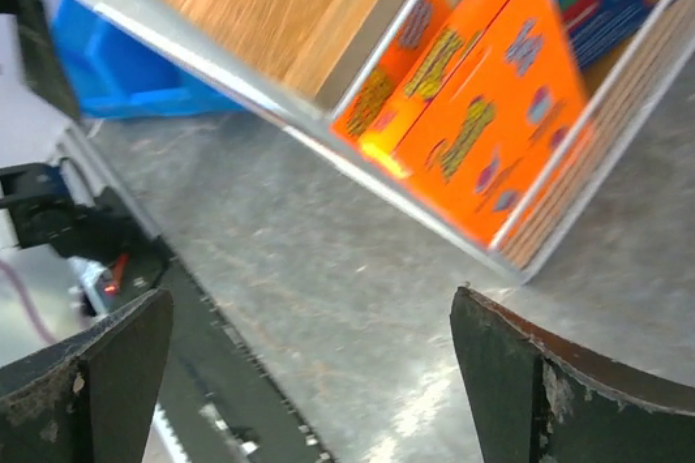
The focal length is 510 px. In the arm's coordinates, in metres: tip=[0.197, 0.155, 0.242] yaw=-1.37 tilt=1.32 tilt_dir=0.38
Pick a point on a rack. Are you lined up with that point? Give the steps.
Rack: at (665, 39)
Spot straight below the gripper: (516, 376)
Error right in the picture ≈ 0.122 m
Error up in the picture ≈ 0.167 m
Picture right, in the arm's axes = (cos(yaw), sin(yaw)) = (cos(-1.37), sin(-1.37)) = (0.199, -0.980)
Picture up, in the arm's axes = (-sin(yaw), cos(yaw)) = (0.980, 0.199)
Move = error right × picture right + error up × picture up = 0.122 × (0.199, -0.980) + 0.167 × (0.980, 0.199) = (0.188, -0.086) m
New position = tip + move = (0.197, 0.155) + (0.188, -0.086) = (0.385, 0.069) m
Distance to move = √(0.188² + (-0.086)²) = 0.207 m
Lined up (within 0.02 m)? 0.207 ≥ 0.02, so no
